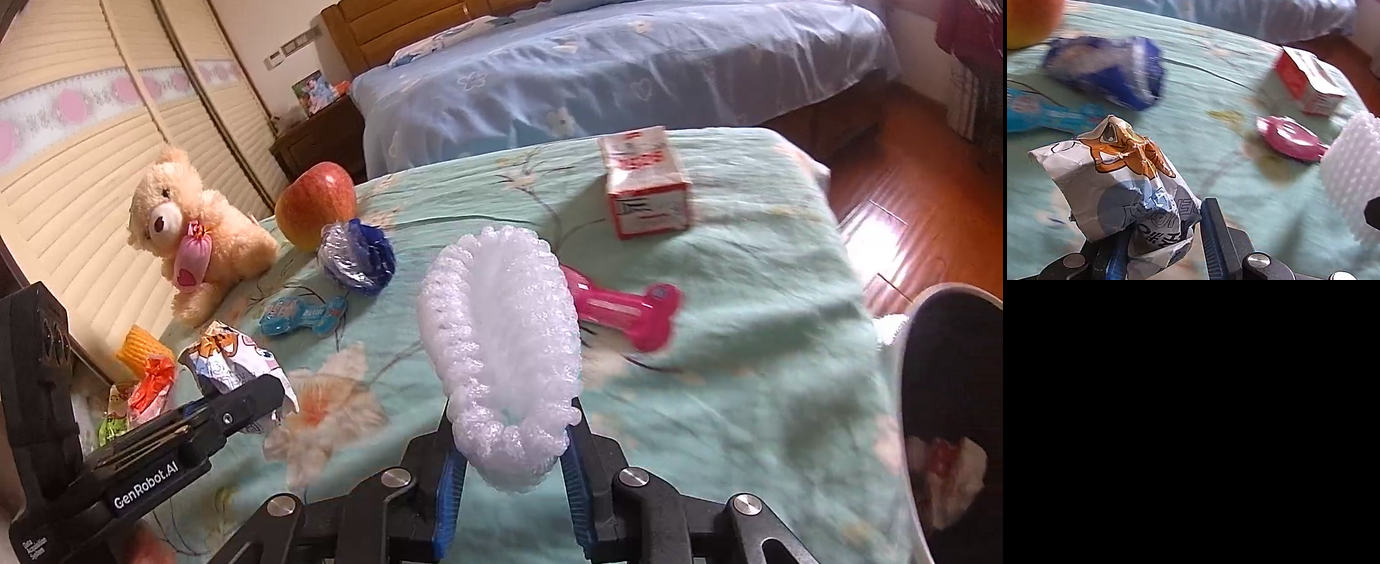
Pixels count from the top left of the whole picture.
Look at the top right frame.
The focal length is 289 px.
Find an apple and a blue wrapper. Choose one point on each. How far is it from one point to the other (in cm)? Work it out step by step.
Apple: at (1022, 4), depth ≈ 21.4 cm
Blue wrapper: at (1103, 67), depth ≈ 19.7 cm
Gap in the image plane ≈ 10.5 cm
Depth gap = 21.4 − 19.7 = 1.7 cm
Straight-line distance = √(gap in the image plane² + depth gap²) = √(10.5² + 1.7²) = 10.6 cm
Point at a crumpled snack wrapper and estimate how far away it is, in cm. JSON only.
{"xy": [1122, 186], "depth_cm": 8.4}
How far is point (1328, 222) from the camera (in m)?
0.184
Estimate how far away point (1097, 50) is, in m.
0.200
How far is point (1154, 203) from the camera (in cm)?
9.0
